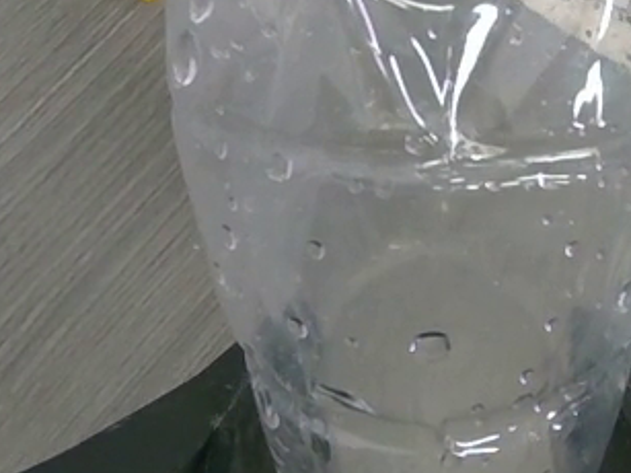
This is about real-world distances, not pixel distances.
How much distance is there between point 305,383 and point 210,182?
0.78 inches

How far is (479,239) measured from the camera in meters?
0.07

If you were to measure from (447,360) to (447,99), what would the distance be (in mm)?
23

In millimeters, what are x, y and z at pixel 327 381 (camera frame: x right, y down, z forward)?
(1, 13, 79)

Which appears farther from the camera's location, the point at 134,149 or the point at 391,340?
the point at 134,149

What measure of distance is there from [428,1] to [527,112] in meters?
0.01

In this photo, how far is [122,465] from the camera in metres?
0.08

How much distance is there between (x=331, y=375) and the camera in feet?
0.26

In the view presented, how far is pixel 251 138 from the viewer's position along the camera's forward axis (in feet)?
0.24

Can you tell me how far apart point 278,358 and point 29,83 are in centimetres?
29.6

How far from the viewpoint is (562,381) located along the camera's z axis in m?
0.08

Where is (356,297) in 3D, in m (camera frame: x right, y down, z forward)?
(0.004, 0.005, 0.074)

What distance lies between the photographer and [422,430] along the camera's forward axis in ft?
0.26

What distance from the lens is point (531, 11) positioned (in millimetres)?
66

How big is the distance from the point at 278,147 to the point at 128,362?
269 mm

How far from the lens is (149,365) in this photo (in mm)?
329

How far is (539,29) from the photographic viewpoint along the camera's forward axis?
6.6cm

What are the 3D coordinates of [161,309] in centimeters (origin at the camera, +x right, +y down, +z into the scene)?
(-5.4, 2.6, 33.4)

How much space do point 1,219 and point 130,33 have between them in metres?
0.09
